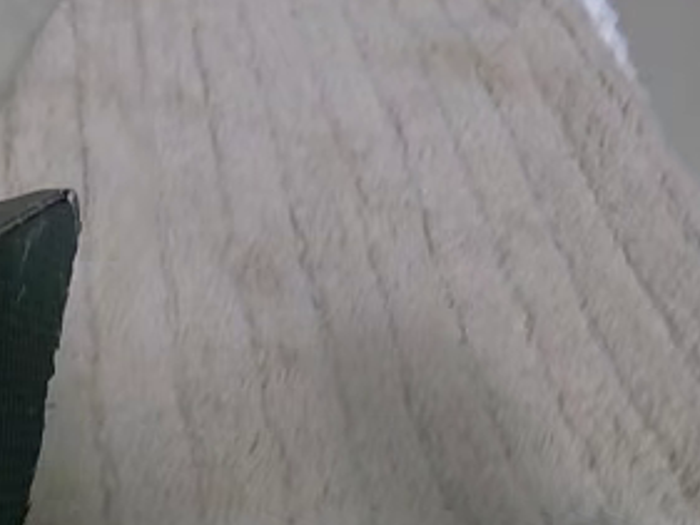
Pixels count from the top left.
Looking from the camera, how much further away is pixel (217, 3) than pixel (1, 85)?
32 mm
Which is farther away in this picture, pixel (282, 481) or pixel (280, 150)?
pixel (280, 150)
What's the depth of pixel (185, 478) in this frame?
143 mm
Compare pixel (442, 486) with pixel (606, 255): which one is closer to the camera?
pixel (442, 486)
